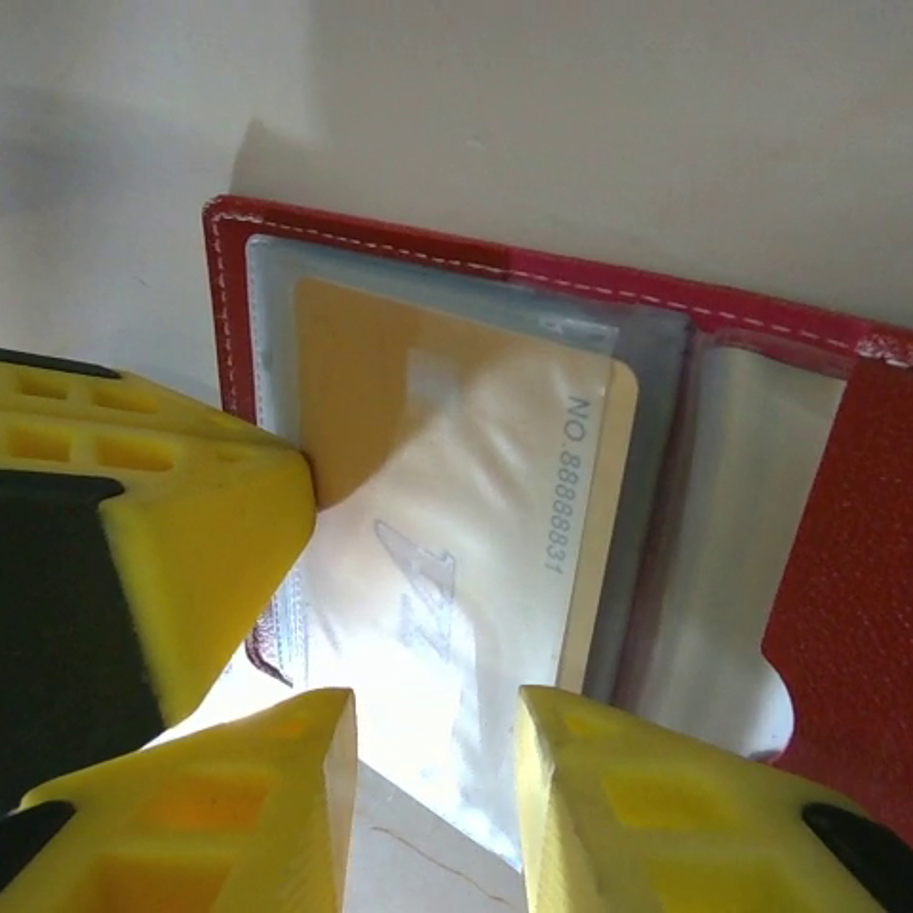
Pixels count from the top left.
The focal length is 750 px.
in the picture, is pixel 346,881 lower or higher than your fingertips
lower

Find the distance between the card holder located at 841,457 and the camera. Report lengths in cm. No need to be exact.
8

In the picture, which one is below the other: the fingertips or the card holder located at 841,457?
the fingertips

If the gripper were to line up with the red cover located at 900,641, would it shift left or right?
right

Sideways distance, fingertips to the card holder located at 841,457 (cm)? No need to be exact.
4 right

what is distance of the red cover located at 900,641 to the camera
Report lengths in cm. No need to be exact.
8

